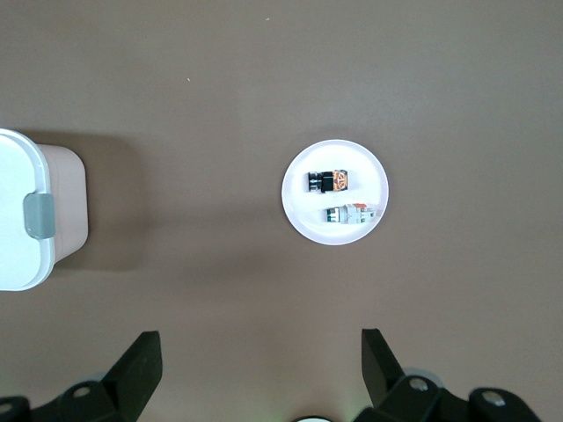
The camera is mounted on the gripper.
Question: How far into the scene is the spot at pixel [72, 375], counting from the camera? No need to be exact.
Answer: Approx. 69 centimeters

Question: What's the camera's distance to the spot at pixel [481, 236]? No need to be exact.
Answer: Approx. 61 centimeters

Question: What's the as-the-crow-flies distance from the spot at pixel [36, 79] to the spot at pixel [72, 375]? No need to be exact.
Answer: Approx. 58 centimeters

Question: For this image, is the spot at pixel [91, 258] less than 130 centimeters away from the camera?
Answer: Yes

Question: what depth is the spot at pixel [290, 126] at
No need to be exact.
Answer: Approx. 59 centimeters

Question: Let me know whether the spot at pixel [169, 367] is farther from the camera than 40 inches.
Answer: No

